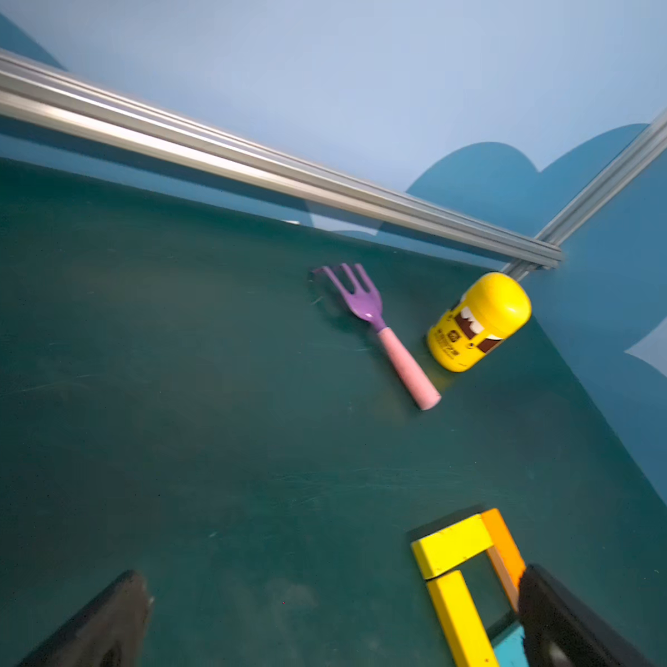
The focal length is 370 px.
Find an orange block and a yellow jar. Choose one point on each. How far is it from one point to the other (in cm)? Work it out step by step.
Orange block: at (507, 559), depth ≈ 34.8 cm
Yellow jar: at (492, 311), depth ≈ 41.4 cm
Offset in the image plane ≈ 22.3 cm
Depth offset = 41.4 − 34.8 = 6.6 cm
Straight-line distance = √(offset in the image plane² + depth offset²) = √(22.3² + 6.6²) = 23.3 cm
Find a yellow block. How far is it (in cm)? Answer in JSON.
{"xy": [447, 547], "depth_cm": 32.1}
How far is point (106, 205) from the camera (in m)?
0.35
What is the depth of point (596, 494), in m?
0.50
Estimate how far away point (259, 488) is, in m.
0.28
